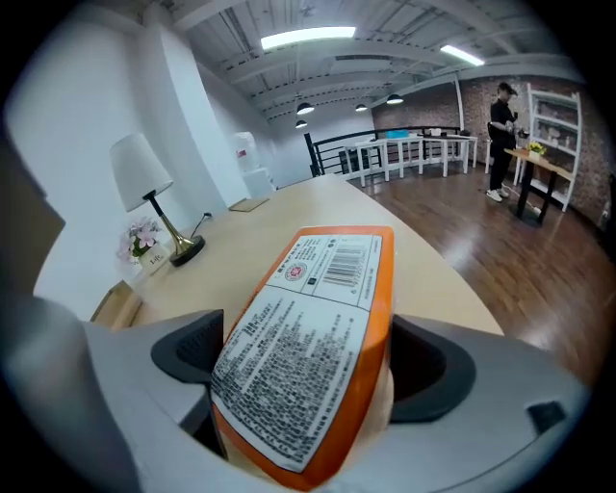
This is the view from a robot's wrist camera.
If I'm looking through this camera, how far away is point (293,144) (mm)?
4622 mm

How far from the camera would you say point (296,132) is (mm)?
4474 mm

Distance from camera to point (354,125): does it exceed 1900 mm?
yes

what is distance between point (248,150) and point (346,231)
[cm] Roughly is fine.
172 cm

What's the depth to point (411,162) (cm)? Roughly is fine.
270 cm

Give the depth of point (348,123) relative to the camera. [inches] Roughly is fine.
174 in

